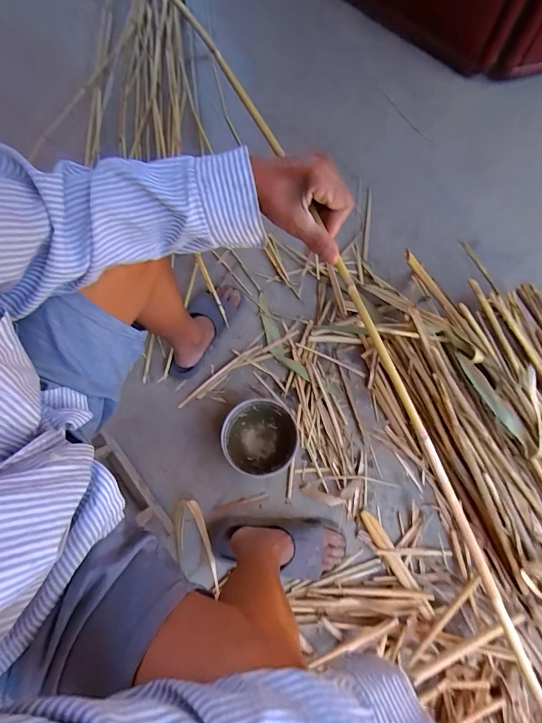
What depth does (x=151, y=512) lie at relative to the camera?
0.763 metres

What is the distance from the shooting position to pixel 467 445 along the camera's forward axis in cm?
71.2

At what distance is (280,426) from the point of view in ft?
2.665

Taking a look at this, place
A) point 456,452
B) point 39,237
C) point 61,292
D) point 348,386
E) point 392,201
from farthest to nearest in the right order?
point 392,201 > point 348,386 > point 456,452 > point 61,292 > point 39,237

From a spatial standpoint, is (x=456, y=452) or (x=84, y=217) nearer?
(x=84, y=217)

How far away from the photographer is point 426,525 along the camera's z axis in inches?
30.69

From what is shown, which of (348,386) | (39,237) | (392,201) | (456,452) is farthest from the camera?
(392,201)

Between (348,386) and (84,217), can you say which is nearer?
(84,217)

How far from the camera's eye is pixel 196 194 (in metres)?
0.363

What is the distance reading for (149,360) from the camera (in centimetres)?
88.7

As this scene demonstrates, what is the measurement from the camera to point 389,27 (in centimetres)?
110.3

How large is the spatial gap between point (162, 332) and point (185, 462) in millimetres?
312

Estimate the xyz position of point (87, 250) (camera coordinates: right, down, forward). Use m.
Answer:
(-0.189, -0.114, 0.373)

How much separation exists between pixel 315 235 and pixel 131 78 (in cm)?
117.2

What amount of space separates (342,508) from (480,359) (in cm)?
41.6

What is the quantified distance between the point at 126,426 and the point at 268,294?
0.477m

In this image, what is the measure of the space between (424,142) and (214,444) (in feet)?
3.371

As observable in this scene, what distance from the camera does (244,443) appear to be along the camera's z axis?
2.682 ft

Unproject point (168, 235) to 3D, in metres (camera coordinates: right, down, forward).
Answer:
(-0.114, -0.140, 0.403)

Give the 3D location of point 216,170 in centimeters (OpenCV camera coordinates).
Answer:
(-5.5, -19.4, 36.8)

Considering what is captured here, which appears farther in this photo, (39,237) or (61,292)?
(61,292)

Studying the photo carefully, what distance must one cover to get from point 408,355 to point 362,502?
0.336 metres

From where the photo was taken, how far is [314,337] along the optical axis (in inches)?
34.40
